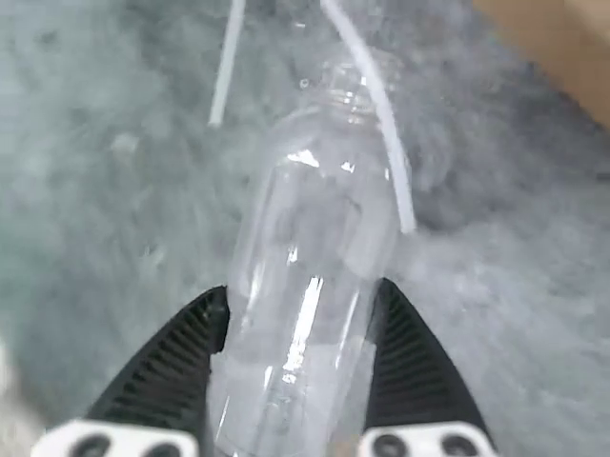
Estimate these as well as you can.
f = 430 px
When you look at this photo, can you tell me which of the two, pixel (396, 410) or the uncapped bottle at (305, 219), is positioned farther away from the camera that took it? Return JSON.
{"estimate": "uncapped bottle at (305, 219)"}
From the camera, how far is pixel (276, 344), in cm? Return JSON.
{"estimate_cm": 13.6}
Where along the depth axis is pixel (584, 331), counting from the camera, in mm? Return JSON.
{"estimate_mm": 175}
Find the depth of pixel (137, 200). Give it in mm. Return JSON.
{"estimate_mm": 156}
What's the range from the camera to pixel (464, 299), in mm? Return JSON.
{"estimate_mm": 170}
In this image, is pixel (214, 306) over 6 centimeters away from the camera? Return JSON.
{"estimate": true}
